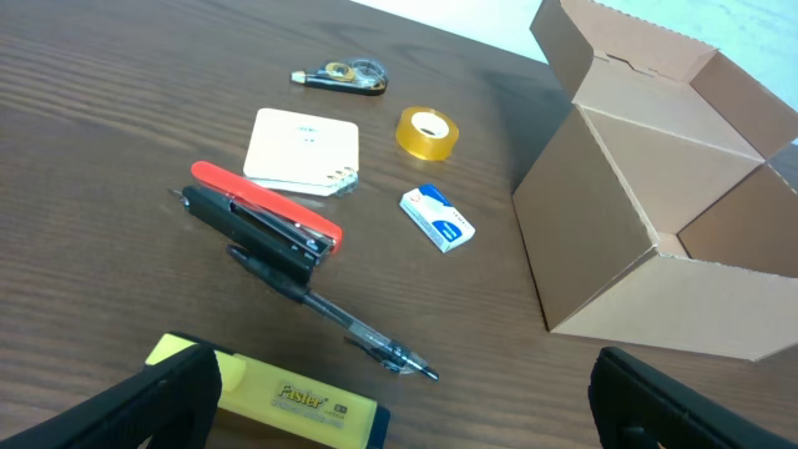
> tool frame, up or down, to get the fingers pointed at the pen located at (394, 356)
down
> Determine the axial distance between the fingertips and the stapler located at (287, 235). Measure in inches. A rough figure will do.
about 6 inches
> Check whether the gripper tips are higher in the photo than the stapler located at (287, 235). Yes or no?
no
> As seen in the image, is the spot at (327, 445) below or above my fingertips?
below
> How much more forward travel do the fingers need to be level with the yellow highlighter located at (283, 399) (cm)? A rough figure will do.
about 6 centimeters
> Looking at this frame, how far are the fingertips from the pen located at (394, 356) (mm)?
about 138 millimeters
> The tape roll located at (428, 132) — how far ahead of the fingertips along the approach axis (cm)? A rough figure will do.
about 29 centimeters
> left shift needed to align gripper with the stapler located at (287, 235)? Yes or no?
yes
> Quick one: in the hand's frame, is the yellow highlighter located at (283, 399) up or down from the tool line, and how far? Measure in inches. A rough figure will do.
down 3 inches
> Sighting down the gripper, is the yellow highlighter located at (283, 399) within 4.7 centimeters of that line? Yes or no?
no
